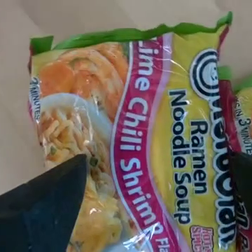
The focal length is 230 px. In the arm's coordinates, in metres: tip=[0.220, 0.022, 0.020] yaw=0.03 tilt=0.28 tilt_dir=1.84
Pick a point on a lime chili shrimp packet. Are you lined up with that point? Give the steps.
Lime chili shrimp packet: pixel (127, 133)
Where the gripper would land: (163, 164)
Offset right in the image ≈ -0.017 m
Offset up in the image ≈ 0.016 m
Image right, in the arm's axes = (cos(yaw), sin(yaw)) = (cos(0.03), sin(0.03)) = (1.000, 0.030)
Image up, in the arm's axes = (-sin(yaw), cos(yaw)) = (-0.030, 1.000)
Move = offset right × image right + offset up × image up = -0.017 × (1.000, 0.030) + 0.016 × (-0.030, 1.000) = (-0.017, 0.015) m
New position = tip + move = (0.220, 0.022) + (-0.017, 0.015) = (0.203, 0.037) m
Distance to move = √((-0.017)² + 0.015²) = 0.023 m
Lined up (within 0.02 m)? 0.023 ≥ 0.02, so no
